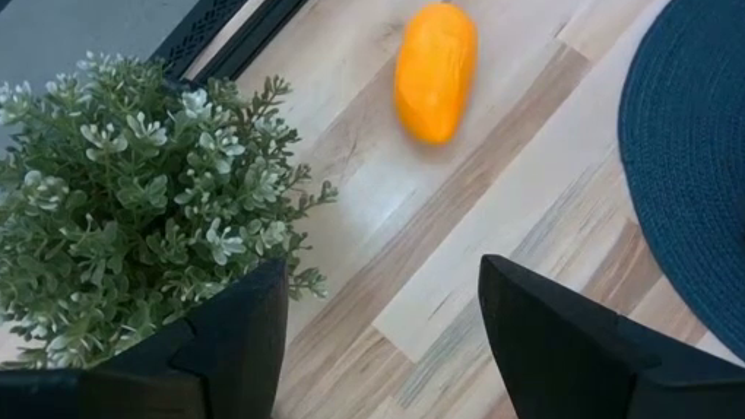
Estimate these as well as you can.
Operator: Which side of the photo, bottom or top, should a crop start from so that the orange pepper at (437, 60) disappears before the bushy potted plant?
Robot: top
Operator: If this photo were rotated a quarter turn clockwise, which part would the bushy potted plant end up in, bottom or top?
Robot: top
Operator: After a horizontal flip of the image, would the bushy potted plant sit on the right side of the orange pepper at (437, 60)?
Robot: yes
